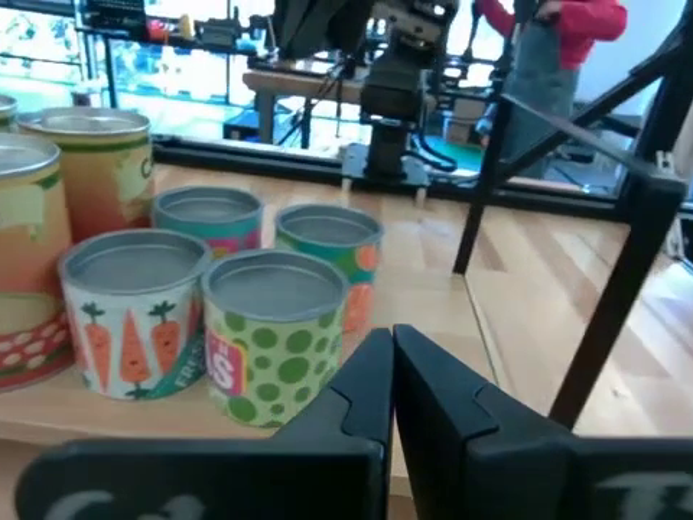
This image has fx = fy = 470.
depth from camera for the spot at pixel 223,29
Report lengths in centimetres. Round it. I'd estimate 337 cm.
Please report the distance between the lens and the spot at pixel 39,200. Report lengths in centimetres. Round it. About 19 cm from the camera.
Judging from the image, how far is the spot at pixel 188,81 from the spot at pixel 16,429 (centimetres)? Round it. 389 cm
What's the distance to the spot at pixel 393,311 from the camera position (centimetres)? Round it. Looks like 32 cm.
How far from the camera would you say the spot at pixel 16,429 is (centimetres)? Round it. Roughly 20 cm.
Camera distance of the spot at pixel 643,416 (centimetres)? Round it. I'd say 31 cm.
